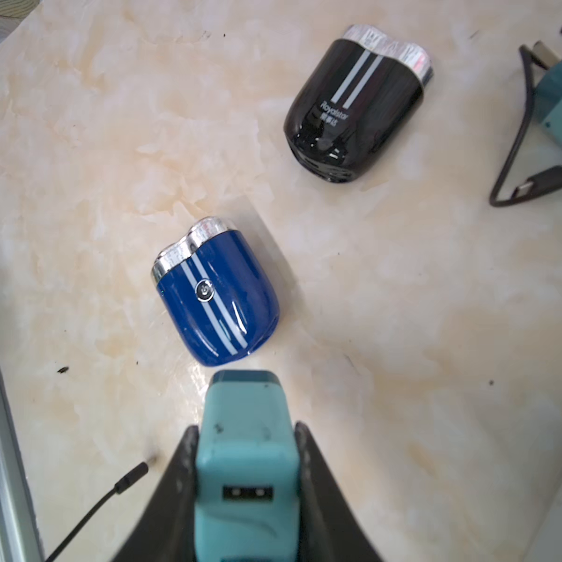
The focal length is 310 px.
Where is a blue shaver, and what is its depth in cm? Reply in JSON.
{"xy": [217, 297], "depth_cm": 15.8}
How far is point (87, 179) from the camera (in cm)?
24.5
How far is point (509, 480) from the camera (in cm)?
13.3
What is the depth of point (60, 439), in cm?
20.9
